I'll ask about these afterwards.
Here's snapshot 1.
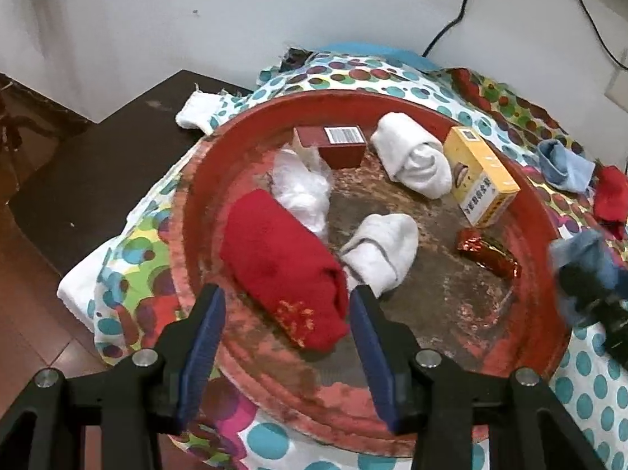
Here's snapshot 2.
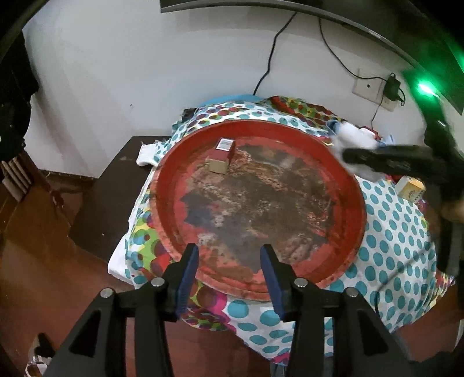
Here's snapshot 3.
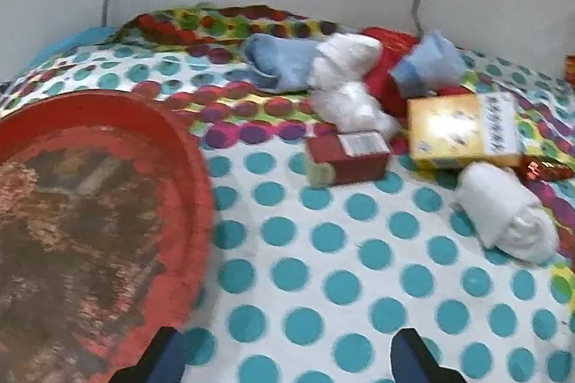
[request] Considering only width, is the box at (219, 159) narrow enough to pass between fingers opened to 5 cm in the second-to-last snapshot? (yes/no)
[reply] Yes
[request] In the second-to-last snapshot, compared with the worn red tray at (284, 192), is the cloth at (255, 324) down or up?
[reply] Down
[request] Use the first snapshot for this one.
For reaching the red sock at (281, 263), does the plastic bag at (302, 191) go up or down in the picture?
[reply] Down
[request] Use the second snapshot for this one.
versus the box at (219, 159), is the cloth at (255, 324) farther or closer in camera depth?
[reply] Closer
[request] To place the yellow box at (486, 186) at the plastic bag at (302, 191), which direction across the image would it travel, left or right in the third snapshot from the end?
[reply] Left
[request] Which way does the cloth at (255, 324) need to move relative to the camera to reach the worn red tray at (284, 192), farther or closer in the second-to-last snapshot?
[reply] Farther
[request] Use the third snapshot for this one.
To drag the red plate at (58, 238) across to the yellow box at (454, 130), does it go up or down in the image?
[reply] Up
